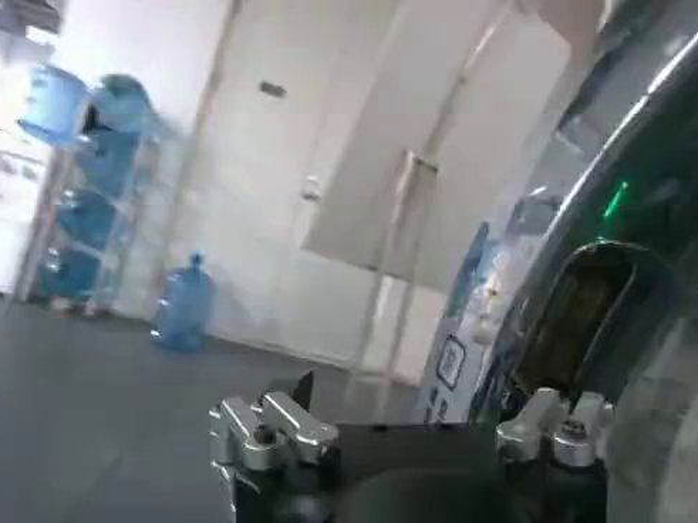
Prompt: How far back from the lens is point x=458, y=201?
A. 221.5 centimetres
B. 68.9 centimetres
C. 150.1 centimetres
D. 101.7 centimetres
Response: C

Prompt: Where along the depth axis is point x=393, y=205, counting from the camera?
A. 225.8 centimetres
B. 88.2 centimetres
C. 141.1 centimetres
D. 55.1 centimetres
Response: C

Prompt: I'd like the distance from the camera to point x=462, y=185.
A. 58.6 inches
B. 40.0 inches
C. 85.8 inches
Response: A

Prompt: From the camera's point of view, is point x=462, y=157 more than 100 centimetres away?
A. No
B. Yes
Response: B

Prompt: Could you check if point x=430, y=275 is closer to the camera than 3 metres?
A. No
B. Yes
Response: B

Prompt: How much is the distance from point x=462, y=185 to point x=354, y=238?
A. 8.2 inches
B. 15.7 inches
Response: B

